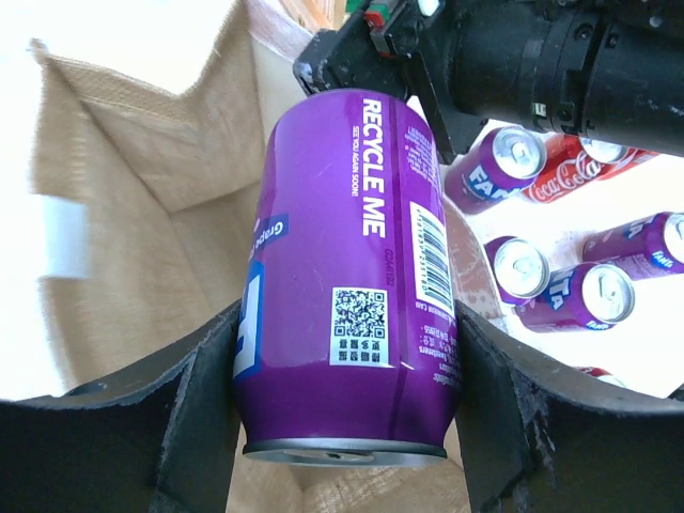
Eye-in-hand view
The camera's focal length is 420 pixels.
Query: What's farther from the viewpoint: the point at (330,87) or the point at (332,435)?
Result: the point at (330,87)
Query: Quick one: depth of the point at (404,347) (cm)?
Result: ~9.6 centimeters
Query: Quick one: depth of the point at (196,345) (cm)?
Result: ~10.0 centimeters
